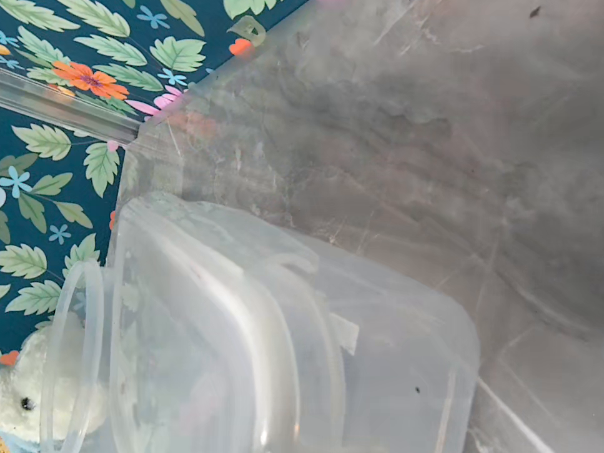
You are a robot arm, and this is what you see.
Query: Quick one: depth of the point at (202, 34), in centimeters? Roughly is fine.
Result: I'd estimate 41 centimeters.
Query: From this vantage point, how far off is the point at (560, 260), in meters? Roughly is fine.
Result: It's about 0.13 meters away.
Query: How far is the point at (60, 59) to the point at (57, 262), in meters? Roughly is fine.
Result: That's roughly 0.28 meters.
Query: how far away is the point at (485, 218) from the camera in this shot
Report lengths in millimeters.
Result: Looks like 158 millimeters.
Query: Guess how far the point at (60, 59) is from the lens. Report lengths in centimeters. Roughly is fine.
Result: Its depth is about 51 centimeters.
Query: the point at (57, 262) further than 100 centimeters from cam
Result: No.
